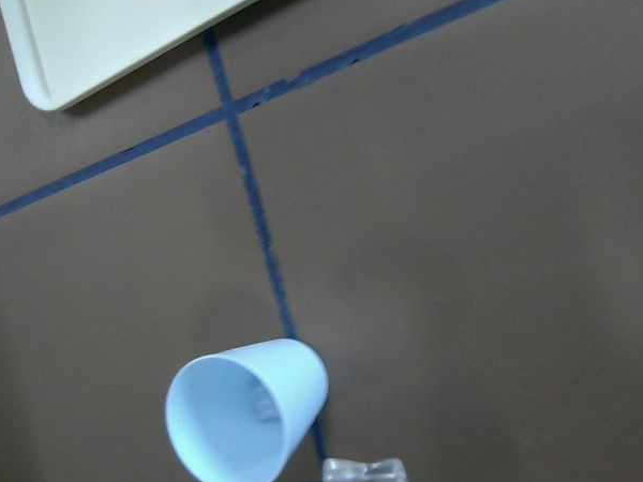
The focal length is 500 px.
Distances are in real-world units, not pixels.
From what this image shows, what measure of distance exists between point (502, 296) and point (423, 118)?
116 millimetres

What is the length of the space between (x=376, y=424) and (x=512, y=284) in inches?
4.96

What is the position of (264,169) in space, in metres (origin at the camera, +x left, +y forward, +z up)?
(0.040, 0.345, 0.050)

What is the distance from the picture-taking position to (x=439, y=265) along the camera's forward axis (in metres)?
0.30

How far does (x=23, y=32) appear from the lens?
420 mm

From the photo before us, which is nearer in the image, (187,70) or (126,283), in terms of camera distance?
(187,70)

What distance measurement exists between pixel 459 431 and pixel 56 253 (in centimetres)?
35.2

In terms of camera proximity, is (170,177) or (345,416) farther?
(170,177)

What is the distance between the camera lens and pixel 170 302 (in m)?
0.38

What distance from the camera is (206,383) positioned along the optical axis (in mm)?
303

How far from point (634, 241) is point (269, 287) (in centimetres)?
22.3

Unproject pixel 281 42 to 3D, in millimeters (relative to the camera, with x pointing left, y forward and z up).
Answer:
(27, 336, 134)

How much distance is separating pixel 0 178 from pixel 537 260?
1.477ft

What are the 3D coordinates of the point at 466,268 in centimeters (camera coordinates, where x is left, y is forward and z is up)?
(-8.7, 29.7, -1.6)

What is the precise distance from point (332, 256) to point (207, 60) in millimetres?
169

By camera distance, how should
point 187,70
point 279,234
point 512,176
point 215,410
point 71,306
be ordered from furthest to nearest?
point 71,306 > point 187,70 > point 279,234 > point 215,410 > point 512,176

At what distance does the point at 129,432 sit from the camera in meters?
0.40

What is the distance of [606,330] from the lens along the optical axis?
0.27 metres

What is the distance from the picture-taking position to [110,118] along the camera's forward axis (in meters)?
0.40

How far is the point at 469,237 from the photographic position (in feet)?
0.97

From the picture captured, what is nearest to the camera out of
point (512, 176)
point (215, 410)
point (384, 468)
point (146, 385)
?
point (384, 468)

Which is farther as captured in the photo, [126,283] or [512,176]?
[126,283]

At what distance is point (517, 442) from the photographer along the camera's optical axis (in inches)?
11.42
